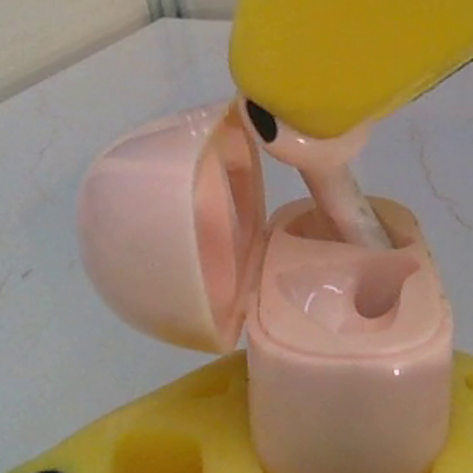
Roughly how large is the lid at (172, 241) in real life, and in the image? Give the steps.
Real size ≈ 2.5 cm
Edges: (172, 117), (172, 341)
Size in pixels = 341 - 117 = 224 px
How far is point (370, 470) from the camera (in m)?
0.062
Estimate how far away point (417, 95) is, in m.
0.071
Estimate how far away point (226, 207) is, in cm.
7.7
